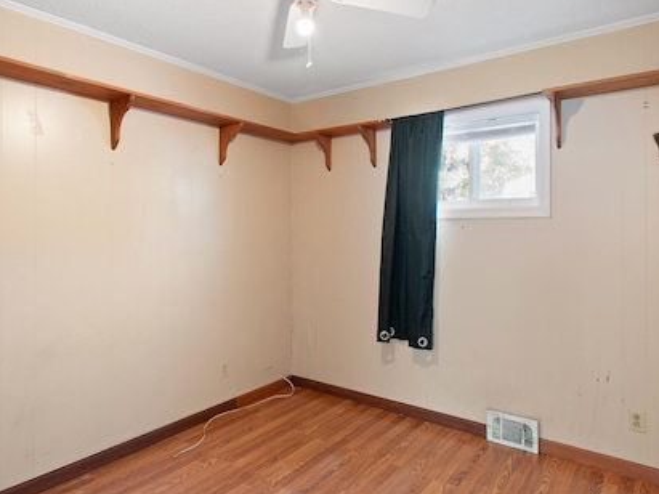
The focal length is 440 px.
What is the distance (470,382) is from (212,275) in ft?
6.29

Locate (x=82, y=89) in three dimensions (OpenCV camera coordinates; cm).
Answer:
(-136, -87, 232)

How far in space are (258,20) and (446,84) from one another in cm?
139

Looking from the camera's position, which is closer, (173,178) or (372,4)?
(372,4)

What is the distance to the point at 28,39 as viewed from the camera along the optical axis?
2.17 metres

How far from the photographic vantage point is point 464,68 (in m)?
2.99

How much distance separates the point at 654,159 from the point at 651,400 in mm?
1270

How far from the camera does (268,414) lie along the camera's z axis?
331 centimetres

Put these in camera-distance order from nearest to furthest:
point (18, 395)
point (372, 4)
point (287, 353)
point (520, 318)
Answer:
point (372, 4) → point (18, 395) → point (520, 318) → point (287, 353)

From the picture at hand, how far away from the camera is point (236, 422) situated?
3157 millimetres

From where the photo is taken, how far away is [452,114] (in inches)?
120

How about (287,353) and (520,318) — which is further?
(287,353)

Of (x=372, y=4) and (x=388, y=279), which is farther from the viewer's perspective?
(x=388, y=279)

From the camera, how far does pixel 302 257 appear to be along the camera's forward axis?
3.85 meters

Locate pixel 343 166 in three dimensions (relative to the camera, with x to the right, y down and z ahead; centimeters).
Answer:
(11, -66, 358)

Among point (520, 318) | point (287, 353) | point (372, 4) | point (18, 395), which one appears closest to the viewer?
point (372, 4)

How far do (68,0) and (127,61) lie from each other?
21.0 inches

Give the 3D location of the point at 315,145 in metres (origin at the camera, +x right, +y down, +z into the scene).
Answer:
(-0.13, -0.87, 3.74)

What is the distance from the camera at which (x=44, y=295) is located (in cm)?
229

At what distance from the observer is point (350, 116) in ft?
11.5

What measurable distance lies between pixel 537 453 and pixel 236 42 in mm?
3062

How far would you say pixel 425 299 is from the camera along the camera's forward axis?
312 centimetres

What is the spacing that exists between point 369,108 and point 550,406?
2345 mm
